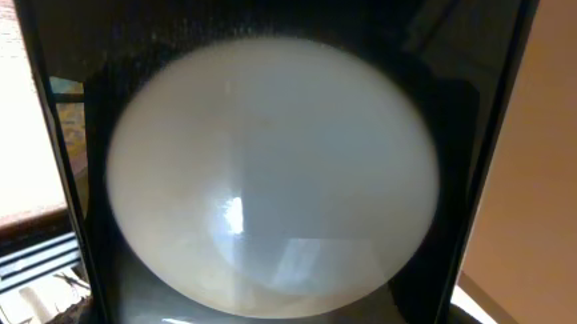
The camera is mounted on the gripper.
[request] how far away is pixel (556, 126) from the camera in this shot
A. 167 cm B. 78 cm C. 356 cm
[reply] B
[request] how far away is pixel (49, 8) from the camera in this shot
A. 6 cm B. 4 cm C. 2 cm
[reply] A
[request] how far away is pixel (265, 194) from the camera in this shot
A. 4 cm B. 7 cm
[reply] B
[request] how far away is pixel (135, 119) from the camera in this shot
A. 1 cm B. 3 cm C. 2 cm D. 7 cm
[reply] D
